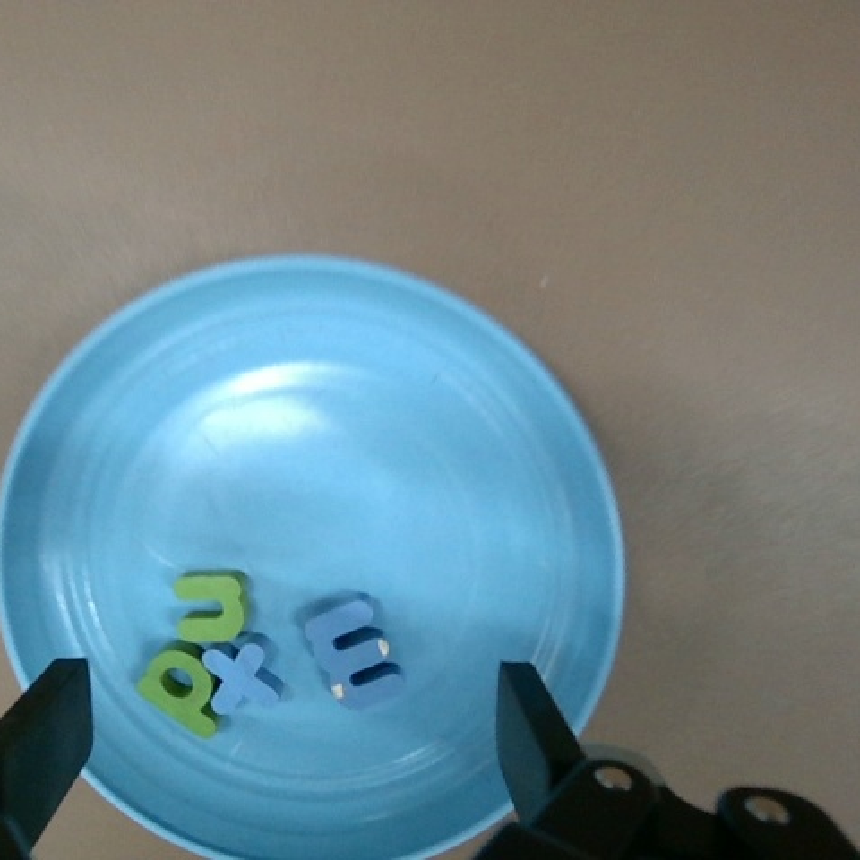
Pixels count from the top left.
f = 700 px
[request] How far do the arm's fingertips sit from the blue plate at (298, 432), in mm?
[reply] 92 mm
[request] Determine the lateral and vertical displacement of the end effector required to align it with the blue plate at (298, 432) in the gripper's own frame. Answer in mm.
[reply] 3 mm to the left; 58 mm up
